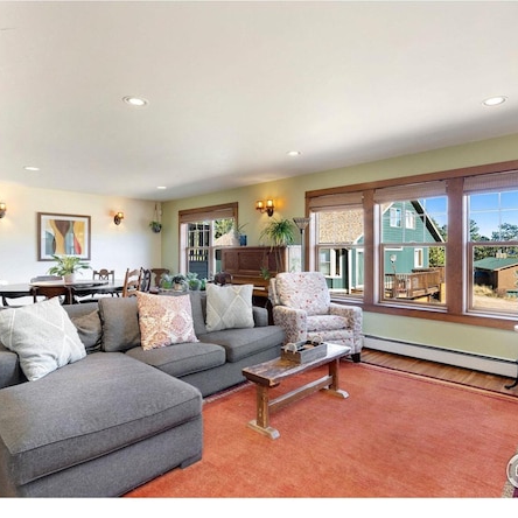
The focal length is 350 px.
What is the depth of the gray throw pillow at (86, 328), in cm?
276.0
